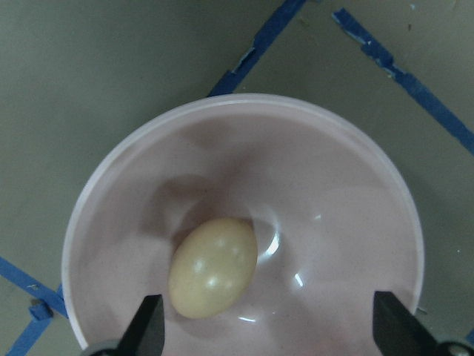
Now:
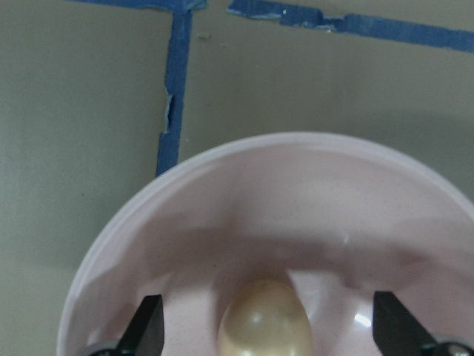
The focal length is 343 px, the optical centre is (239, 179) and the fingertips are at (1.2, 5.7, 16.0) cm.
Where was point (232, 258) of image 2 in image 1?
[221, 192]
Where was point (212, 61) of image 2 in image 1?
[299, 43]
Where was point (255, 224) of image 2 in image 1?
[257, 174]
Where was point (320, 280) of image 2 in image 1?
[281, 237]
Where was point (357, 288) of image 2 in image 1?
[306, 256]
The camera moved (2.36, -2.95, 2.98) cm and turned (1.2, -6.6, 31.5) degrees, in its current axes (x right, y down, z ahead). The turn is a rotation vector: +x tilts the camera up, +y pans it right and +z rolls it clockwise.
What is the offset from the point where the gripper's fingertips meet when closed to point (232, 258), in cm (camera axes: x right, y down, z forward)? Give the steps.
Same point in image 1: (221, 192)
Lens distortion: small
Without the rotation = (221, 192) rotated by (-1.2, 6.6, -31.5) degrees = (270, 196)
Disparity in y = 196 - 258 = -62 px
Pixels from centre = 196 - 179 = 17 px
Depth = (focal length × move down - pixels from centre × move ahead) / disparity = (343 × (-2.95) - 17 × 2.98) / (-62) = (-1011.85 - 50.66) / (-62) = -1062.51 / (-62) = 17.1 cm
Right of the camera = (x - centre x) × depth / focal length = (232 - 239) × 17.1 / 343 = -0.3 cm
Down from the camera = (y - centre y) × depth / focal length = (258 - 179) × 17.1 / 343 = 3.9 cm
From the fingertips = (right, down, depth) - fingertips = (-0.3, 3.9, 17.1) - (1.2, 5.7, 16.0) = (-1.5, -1.8, 1.1) cm
Between the fingers? maybe
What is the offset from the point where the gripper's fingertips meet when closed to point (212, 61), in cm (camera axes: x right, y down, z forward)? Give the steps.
Same point in image 1: (299, 43)
Lens distortion: small
Without the rotation = (299, 43) rotated by (-1.2, 6.6, -31.5) degrees = (259, 27)
Disparity in x = 259 - 212 = 47 px
Pixels from centre = 259 - 239 = 20 px
Depth = (focal length × move right - pixels from centre × move ahead) / disparity = (343 × 2.36 - 20 × 2.98) / 47 = (809.48 - 59.6) / 47 = 749.88 / 47 = 16.0 cm
Right of the camera = (x - centre x) × depth / focal length = (212 - 239) × 16.0 / 343 = -1.3 cm
Down from the camera = (y - centre y) × depth / focal length = (61 - 179) × 16.0 / 343 = -5.5 cm
From the fingertips = (right, down, depth) - fingertips = (-1.3, -5.5, 16.0) - (1.2, 5.7, 16.0) = (-2.5, -11.2, 0.0) cm
Between the fingers? no
